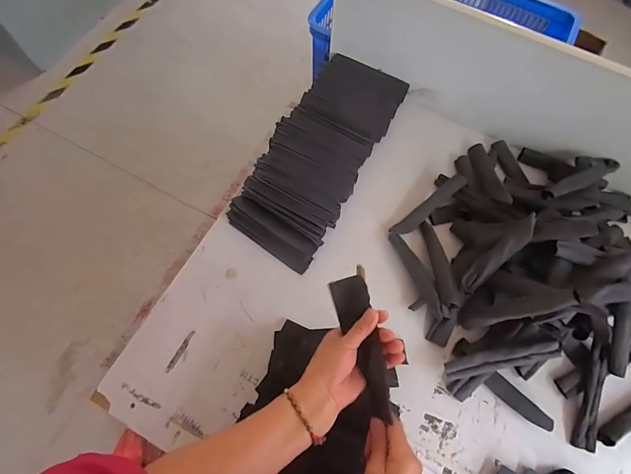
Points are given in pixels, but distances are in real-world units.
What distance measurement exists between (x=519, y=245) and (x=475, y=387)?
26.0cm

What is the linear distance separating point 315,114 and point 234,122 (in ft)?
6.040

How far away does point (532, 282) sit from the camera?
59.7cm

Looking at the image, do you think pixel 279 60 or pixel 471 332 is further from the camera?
pixel 279 60

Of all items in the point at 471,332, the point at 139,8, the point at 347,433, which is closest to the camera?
the point at 347,433

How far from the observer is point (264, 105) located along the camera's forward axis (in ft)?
8.219

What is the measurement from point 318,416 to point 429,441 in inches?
12.60

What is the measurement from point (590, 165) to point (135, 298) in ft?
5.260

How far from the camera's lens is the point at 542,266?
0.630 meters

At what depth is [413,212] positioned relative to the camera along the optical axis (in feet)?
2.407

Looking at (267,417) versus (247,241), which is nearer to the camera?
(267,417)

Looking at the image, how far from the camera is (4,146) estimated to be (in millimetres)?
1713

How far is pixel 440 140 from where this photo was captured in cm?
81.3

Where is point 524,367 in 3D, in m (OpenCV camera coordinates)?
(0.376, 0.233, 0.632)

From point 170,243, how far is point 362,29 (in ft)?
5.832

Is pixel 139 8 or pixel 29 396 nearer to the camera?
pixel 29 396

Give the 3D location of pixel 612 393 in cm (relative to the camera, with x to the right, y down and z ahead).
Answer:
(52.7, 27.6, 62.1)

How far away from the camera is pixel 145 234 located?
2128 millimetres

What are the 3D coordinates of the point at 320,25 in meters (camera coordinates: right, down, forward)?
(0.013, -0.540, 0.893)

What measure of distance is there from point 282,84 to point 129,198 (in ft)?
4.232

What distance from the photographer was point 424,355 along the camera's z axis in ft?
2.151

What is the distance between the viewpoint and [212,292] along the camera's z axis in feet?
2.232

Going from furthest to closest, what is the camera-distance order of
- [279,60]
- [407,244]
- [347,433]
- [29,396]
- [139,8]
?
[279,60]
[139,8]
[29,396]
[407,244]
[347,433]
